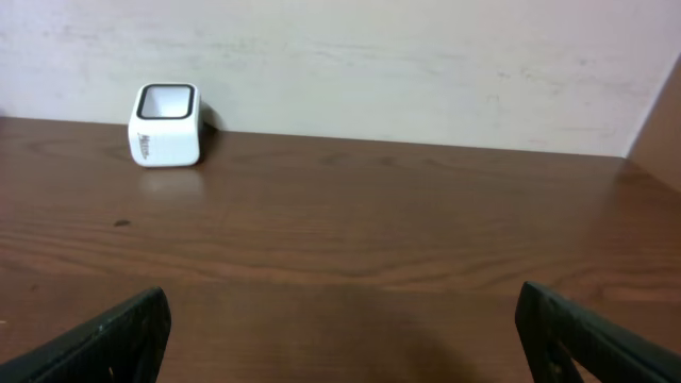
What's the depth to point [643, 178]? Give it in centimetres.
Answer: 56.3 cm
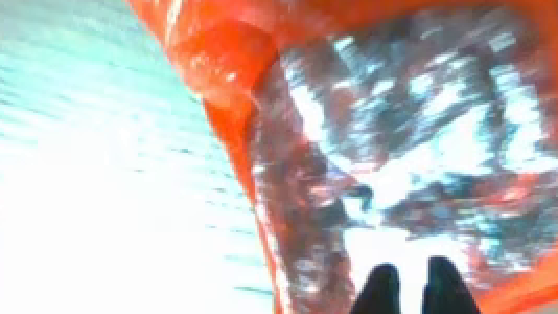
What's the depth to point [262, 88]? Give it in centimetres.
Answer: 15.2 cm
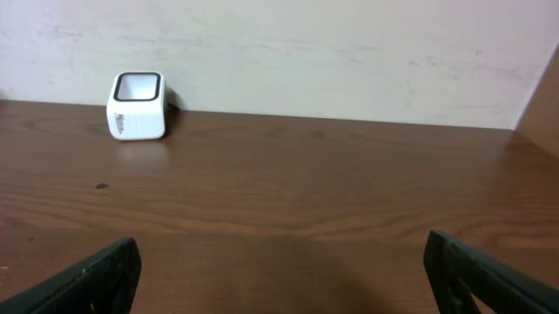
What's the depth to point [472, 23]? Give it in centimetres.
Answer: 51.6 cm
